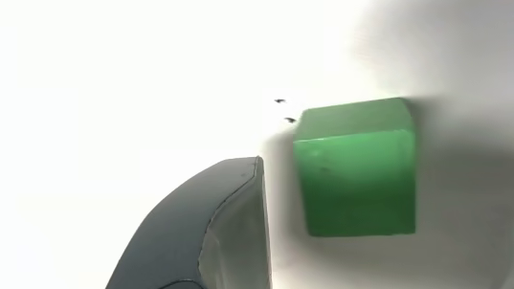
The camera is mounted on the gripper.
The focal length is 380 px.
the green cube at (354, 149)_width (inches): 1.5
